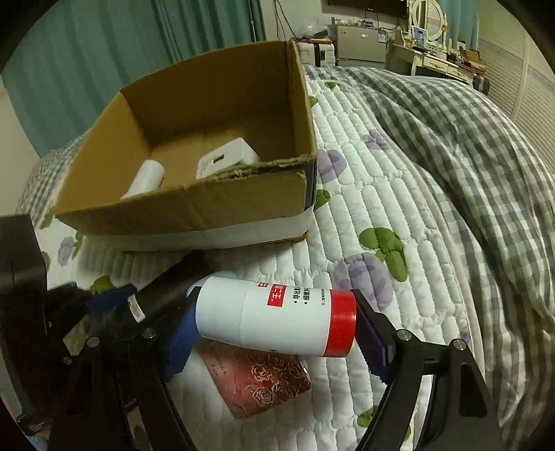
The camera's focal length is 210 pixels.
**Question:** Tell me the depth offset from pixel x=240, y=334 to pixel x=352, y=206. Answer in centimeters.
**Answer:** ~8.8 cm

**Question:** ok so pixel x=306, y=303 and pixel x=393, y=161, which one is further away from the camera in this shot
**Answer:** Pixel x=393, y=161

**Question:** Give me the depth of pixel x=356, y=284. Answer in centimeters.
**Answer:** ~14.9 cm

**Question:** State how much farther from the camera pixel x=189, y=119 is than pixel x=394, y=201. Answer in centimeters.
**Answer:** ~8.0 cm

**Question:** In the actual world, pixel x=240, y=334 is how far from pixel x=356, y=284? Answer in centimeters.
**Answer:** ~9.7 cm

